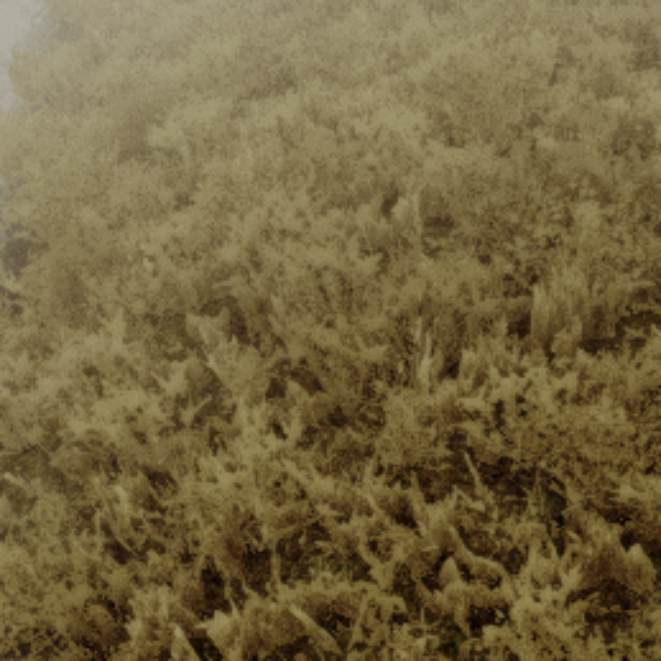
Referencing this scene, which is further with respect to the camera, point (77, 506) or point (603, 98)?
point (603, 98)

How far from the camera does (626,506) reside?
11.7 feet

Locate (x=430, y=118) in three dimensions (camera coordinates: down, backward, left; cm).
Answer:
(-144, -582, -63)

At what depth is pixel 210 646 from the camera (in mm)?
3528

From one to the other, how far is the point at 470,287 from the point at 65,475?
7.87 feet

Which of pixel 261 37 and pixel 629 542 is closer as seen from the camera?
pixel 629 542

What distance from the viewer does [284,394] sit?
458cm

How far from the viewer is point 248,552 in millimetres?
3856

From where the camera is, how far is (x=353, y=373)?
4324 millimetres

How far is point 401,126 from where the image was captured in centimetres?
546

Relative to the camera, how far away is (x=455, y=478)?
3.99m

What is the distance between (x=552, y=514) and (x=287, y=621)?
4.18 feet

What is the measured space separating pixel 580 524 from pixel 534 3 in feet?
13.5

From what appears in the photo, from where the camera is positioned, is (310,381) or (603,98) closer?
(310,381)

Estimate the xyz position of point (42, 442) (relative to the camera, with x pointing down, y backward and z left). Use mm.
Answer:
(650, -4488, 1674)

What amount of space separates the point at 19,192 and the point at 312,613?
12.2 ft

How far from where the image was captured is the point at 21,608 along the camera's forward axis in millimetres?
3415

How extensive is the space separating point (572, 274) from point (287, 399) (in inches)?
60.6

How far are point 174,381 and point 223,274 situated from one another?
1378 millimetres

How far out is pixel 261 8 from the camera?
8233 millimetres

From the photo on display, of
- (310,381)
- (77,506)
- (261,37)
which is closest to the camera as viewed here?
(77,506)

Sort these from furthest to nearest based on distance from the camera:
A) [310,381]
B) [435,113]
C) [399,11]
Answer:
[399,11] → [435,113] → [310,381]

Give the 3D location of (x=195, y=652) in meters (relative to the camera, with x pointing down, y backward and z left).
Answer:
(1.42, -3.52, 0.61)
